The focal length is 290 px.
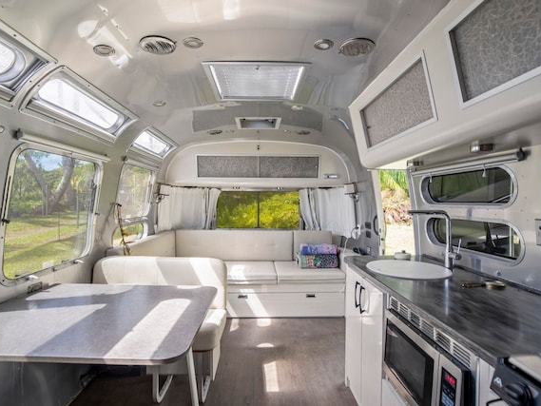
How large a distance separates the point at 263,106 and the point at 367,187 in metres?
1.60

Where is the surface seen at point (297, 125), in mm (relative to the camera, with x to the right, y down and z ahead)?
(267, -795, 2998)

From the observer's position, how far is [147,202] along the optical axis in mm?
3639

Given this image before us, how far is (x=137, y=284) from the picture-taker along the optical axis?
217 centimetres

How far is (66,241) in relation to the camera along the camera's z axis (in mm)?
2167

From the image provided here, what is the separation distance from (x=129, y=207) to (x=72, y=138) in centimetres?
135

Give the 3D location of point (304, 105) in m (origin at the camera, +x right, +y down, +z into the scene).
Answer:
(0.27, -0.79, 2.39)

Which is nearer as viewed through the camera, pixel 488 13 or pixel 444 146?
pixel 488 13

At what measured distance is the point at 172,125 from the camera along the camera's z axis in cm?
284

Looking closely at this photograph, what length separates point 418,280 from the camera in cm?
159

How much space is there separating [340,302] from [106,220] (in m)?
2.63

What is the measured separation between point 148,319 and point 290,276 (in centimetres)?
210

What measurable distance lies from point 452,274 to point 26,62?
247 cm

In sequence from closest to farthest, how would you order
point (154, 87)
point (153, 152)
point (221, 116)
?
point (154, 87) < point (221, 116) < point (153, 152)

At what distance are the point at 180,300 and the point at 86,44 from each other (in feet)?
4.59

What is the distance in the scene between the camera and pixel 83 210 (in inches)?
92.5

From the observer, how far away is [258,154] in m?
4.07

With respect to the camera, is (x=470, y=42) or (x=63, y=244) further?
(x=63, y=244)

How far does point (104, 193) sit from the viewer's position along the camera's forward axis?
253 cm

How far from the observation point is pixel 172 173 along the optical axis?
4.00 meters

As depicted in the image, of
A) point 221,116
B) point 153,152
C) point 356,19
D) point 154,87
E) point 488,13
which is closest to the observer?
point 488,13

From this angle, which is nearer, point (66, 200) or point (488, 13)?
point (488, 13)

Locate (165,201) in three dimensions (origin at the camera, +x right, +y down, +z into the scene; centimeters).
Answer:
(-145, -3, 400)
